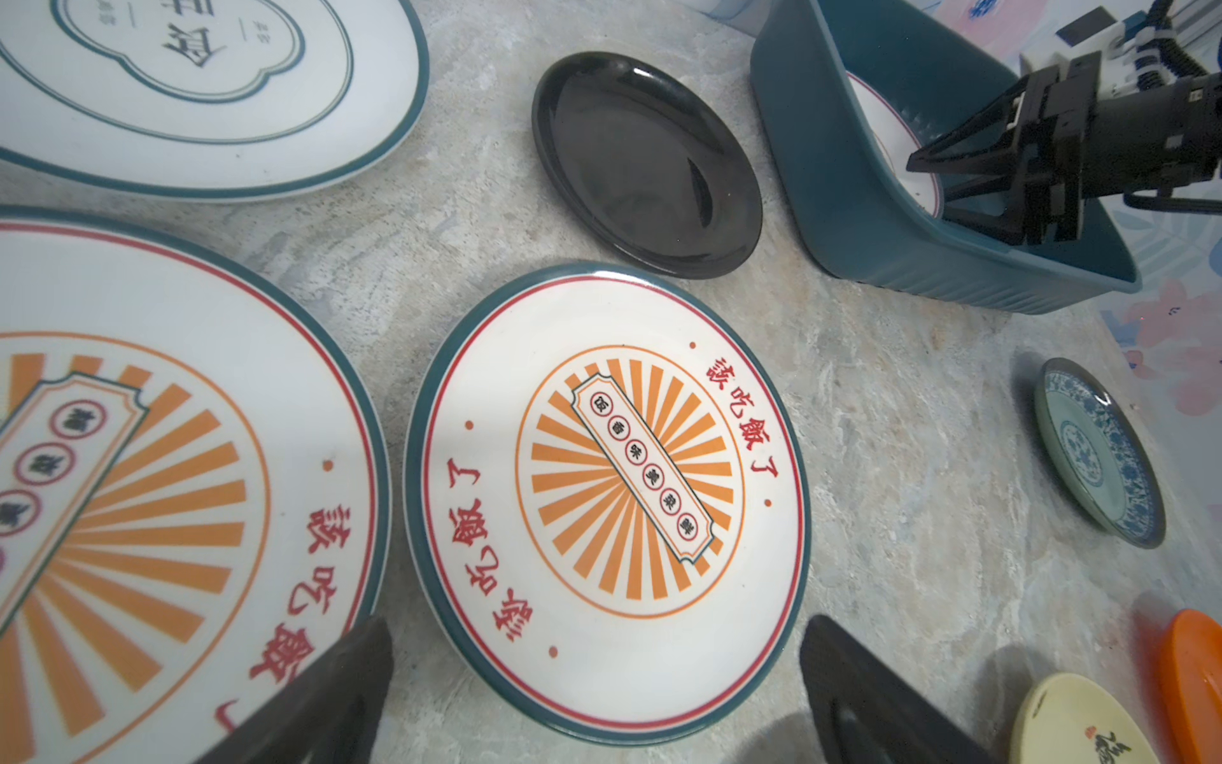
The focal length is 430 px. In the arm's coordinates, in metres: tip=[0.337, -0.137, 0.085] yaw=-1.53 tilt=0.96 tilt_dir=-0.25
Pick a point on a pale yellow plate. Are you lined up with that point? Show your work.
Pale yellow plate: pixel (1071, 725)
Spot straight below the gripper: (531, 618)
Offset right in the image ≈ 0.329 m
Offset up in the image ≈ -0.058 m
Image right, in the arm's axes = (cos(yaw), sin(yaw)) = (cos(-1.53), sin(-1.53)) = (0.041, -0.999)
Image up, in the arm's axes = (-sin(yaw), cos(yaw)) = (0.999, 0.041)
Move = offset right × image right + offset up × image up = 0.329 × (0.041, -0.999) + (-0.058) × (0.999, 0.041) = (-0.044, -0.331) m
New position = tip + move = (0.337, -0.137) + (-0.044, -0.331) = (0.293, -0.468) m
Length of the move = √((-0.044)² + (-0.331)²) = 0.334 m
Lined up (within 0.02 m)? 0.334 ≥ 0.02, so no
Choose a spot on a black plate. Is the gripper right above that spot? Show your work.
Black plate: pixel (646, 165)
Spot straight below the gripper: (531, 618)
Offset right in the image ≈ 0.056 m
Offset up in the image ≈ 0.233 m
Image right, in the arm's axes = (cos(yaw), sin(yaw)) = (cos(-1.53), sin(-1.53)) = (0.041, -0.999)
Image up, in the arm's axes = (-sin(yaw), cos(yaw)) = (0.999, 0.041)
Move = offset right × image right + offset up × image up = 0.056 × (0.041, -0.999) + 0.233 × (0.999, 0.041) = (0.235, -0.046) m
New position = tip + move = (0.337, -0.137) + (0.235, -0.046) = (0.572, -0.183) m
Length of the move = √(0.235² + (-0.046)²) = 0.239 m
Lined up (within 0.02 m)? 0.239 ≥ 0.02, so no
